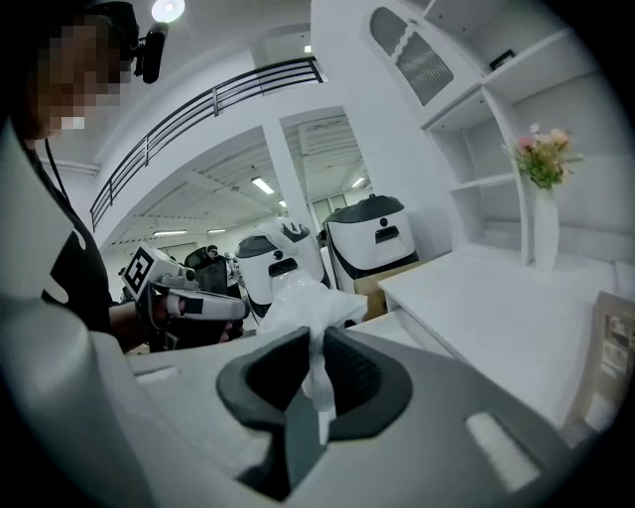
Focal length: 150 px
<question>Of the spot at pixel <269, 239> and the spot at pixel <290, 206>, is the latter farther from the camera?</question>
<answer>yes</answer>
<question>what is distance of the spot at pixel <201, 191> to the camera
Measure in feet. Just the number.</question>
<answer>8.6</answer>
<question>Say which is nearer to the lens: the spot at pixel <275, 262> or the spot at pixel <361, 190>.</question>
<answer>spot at pixel <275, 262></answer>
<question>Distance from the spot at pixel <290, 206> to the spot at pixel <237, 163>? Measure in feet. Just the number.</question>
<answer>5.8</answer>
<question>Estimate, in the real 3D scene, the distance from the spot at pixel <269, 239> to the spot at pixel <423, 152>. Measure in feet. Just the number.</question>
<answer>3.6</answer>
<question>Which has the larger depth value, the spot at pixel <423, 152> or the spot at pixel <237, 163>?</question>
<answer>spot at pixel <237, 163></answer>
